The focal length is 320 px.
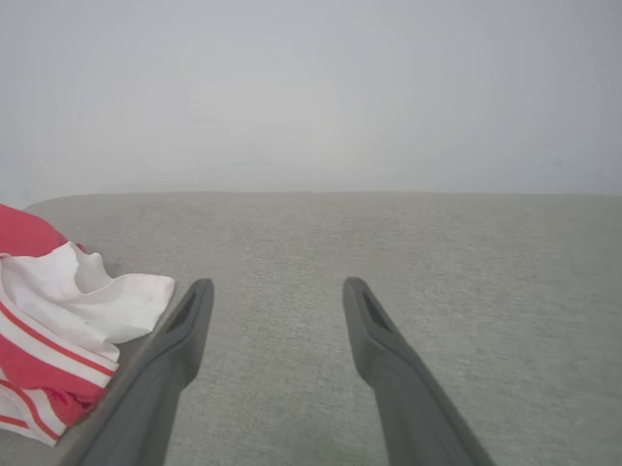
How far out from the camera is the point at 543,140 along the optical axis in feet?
1.457

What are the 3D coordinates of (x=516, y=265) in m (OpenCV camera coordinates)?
(0.146, 0.023, 0.249)

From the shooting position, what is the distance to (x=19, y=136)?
63.1 centimetres

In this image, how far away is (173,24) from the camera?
1.434 ft

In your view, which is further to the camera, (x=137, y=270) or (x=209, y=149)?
(x=209, y=149)

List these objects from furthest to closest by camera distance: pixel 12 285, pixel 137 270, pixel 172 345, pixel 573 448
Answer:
pixel 137 270, pixel 12 285, pixel 573 448, pixel 172 345

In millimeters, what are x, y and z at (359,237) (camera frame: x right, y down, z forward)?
(42, 4, 291)

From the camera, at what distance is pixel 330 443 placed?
16.7 centimetres

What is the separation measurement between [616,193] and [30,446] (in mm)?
672

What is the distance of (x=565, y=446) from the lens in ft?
0.514

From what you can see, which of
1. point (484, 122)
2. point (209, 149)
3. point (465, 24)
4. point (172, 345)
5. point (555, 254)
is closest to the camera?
point (172, 345)

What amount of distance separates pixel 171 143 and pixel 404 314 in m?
0.507

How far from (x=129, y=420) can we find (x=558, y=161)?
0.550 meters

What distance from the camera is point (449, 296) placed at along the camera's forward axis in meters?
0.231

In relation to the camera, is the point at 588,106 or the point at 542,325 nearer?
the point at 542,325

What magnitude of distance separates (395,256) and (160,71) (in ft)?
1.520

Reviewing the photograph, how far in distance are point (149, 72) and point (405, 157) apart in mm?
421

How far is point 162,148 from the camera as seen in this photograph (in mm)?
567

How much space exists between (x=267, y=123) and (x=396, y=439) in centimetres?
48.9

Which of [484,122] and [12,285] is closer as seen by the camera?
[12,285]

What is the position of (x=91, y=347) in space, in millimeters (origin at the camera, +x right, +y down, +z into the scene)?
(-145, 76, 198)

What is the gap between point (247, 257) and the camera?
0.286m

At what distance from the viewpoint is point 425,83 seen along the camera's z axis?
430mm
